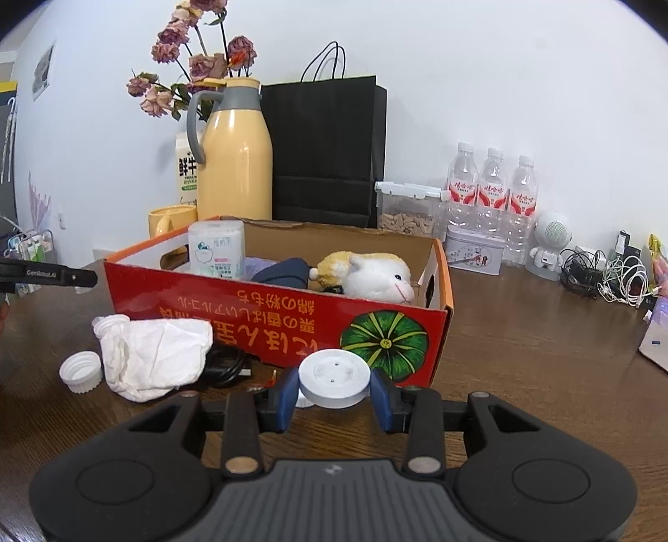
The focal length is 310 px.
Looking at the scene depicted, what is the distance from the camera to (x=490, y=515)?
0.039m

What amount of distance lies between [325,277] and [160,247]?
20.8 centimetres

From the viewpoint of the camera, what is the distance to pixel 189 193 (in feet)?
1.919

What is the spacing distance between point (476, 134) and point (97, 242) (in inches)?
56.60

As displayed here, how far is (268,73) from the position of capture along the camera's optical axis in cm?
58.9

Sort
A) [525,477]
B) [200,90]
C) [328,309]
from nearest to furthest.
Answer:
[525,477]
[328,309]
[200,90]

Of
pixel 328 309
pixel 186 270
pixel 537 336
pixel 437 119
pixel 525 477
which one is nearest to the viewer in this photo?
pixel 525 477

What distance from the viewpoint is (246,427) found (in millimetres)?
72

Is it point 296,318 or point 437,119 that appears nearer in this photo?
point 296,318

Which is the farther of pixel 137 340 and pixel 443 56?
pixel 443 56

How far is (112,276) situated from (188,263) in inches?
5.28

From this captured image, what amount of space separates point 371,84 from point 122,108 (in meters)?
0.942

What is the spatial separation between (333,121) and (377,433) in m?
0.522

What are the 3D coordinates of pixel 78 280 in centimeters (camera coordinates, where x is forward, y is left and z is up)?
(21.2, 23.5, 1.9)

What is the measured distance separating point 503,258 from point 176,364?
22.94 inches

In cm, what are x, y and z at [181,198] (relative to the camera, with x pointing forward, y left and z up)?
(58.3, 32.8, 22.0)

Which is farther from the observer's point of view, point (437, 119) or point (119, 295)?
point (437, 119)

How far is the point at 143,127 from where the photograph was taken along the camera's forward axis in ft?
2.493

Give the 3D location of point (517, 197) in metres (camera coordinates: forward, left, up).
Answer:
(0.496, -0.349, 0.198)

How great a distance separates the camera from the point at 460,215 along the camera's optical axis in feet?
1.798

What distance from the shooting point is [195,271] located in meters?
0.333

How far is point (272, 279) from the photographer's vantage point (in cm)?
29.8

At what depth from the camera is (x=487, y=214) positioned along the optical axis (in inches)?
20.87
